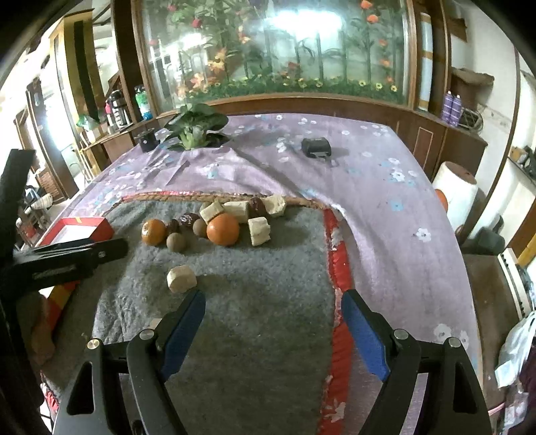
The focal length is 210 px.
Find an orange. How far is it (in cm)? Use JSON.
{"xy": [224, 228], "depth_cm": 20.4}
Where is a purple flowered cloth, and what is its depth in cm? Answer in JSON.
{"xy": [408, 269], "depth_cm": 17.6}
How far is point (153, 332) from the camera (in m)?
0.068
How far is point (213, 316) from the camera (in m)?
0.167
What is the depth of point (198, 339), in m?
0.153
